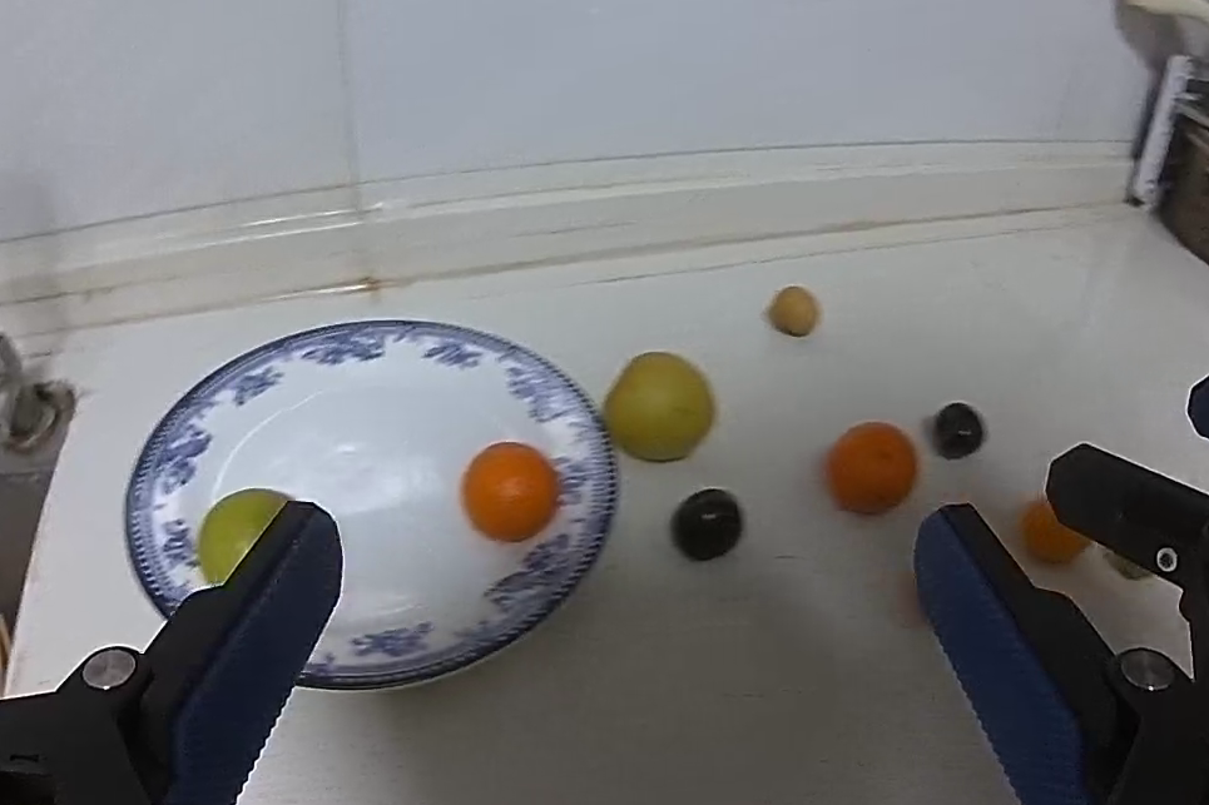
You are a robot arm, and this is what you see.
Which side of the image centre has room free of the faucet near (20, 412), right or left?

Right.

To drag the faucet away from the green fruit near (660, 401), should I pull it rightward in the picture?

No.

If the photo were rotated 360 degrees, which side would the blue-and-white plate near (368, 418) end up on, right or left?

Left.

